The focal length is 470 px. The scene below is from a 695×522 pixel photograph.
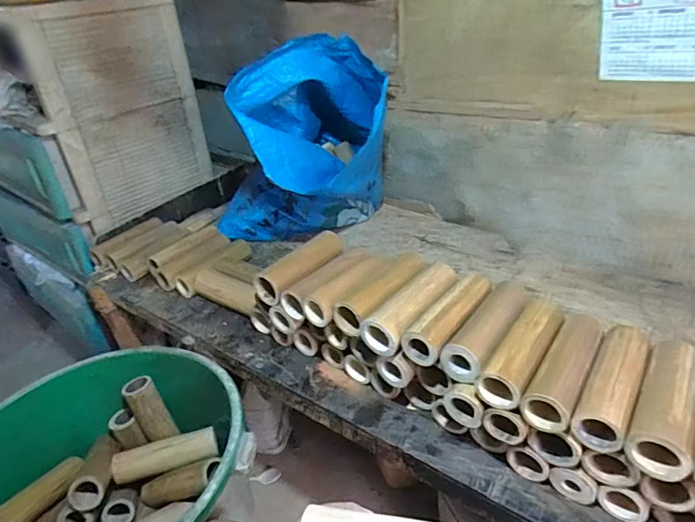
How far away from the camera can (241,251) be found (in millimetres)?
1083

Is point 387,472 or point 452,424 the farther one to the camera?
point 387,472

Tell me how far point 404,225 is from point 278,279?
21.31 inches

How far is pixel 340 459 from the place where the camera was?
1350 millimetres

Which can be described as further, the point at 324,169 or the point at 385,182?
the point at 385,182

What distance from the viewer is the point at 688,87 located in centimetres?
86.5

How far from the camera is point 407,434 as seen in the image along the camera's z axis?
0.664 metres

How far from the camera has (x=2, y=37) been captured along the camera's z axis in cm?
101.0

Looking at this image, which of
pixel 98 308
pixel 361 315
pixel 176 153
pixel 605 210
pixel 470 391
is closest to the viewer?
pixel 470 391

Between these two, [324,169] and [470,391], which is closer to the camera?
[470,391]

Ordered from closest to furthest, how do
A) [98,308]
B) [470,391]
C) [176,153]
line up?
[470,391], [98,308], [176,153]

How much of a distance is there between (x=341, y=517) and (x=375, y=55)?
45.99 inches

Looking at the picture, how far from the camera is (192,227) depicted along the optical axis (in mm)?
1226

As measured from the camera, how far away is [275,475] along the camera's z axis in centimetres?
124.8

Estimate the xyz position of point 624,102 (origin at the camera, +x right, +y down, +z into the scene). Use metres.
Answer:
(0.564, -0.321, 0.959)

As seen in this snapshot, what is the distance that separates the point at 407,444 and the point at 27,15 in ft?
3.428

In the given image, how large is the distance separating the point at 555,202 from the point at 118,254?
1.006 m

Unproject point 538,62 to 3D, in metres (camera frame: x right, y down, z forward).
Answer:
(0.414, -0.430, 1.025)

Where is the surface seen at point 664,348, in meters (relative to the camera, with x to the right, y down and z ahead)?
(0.389, 0.107, 0.579)

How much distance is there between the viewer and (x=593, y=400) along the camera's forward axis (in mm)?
508

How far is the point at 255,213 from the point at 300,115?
26.2 cm

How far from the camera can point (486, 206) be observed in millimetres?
1178

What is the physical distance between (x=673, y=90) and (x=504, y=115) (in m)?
0.339
